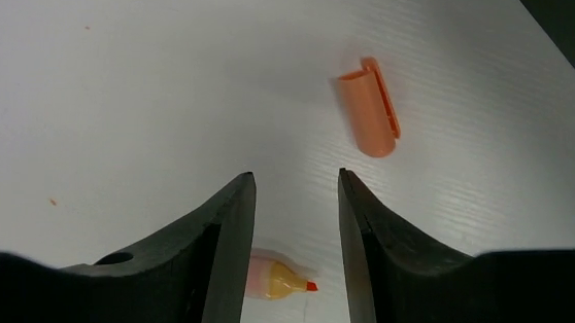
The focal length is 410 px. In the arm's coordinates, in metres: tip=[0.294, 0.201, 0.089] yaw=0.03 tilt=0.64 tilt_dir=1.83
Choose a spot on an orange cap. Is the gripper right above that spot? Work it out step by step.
Orange cap: pixel (371, 113)
Where the gripper would land: (321, 133)
Offset right in the image: about 0.025 m
Offset up in the image: about 0.015 m
Image right, in the arm's axes = (cos(yaw), sin(yaw)) = (cos(0.03), sin(0.03)) = (1.000, 0.030)
Image up, in the arm's axes = (-sin(yaw), cos(yaw)) = (-0.030, 1.000)
Move = offset right * image right + offset up * image up = 0.025 * (1.000, 0.030) + 0.015 * (-0.030, 1.000) = (0.025, 0.016) m
Target = tip + move = (0.294, 0.201) + (0.025, 0.016) = (0.319, 0.217) m
Length of the move = sqrt(0.025^2 + 0.016^2) = 0.030 m
Lined up (within 0.02 m)? 0.030 >= 0.02, so no
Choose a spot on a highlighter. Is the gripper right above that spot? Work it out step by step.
Highlighter: pixel (270, 281)
Where the gripper would land: (321, 133)
Offset right in the image: about -0.028 m
Offset up in the image: about -0.086 m
Image right, in the arm's axes = (cos(yaw), sin(yaw)) = (cos(0.03), sin(0.03)) = (1.000, 0.030)
Image up, in the arm's axes = (-sin(yaw), cos(yaw)) = (-0.030, 1.000)
Move = offset right * image right + offset up * image up = -0.028 * (1.000, 0.030) + (-0.086) * (-0.030, 1.000) = (-0.025, -0.087) m
Target = tip + move = (0.294, 0.201) + (-0.025, -0.087) = (0.269, 0.114) m
Length of the move = sqrt((-0.025)^2 + (-0.087)^2) = 0.091 m
Lined up (within 0.02 m)? 0.091 >= 0.02, so no
